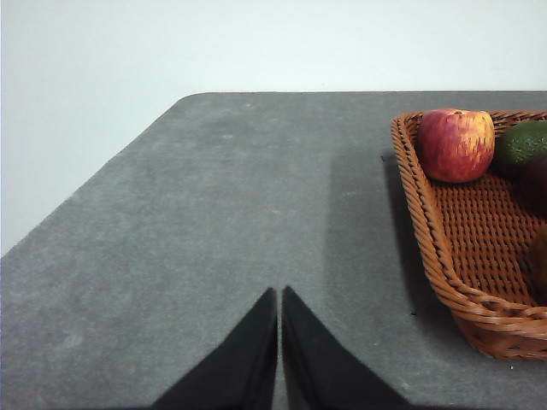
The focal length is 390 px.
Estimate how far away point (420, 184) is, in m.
0.293
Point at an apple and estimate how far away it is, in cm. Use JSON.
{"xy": [455, 140], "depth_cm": 35.0}
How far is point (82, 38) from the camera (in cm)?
71.1
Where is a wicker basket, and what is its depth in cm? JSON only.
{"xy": [473, 232], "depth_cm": 31.9}
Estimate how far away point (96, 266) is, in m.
0.319
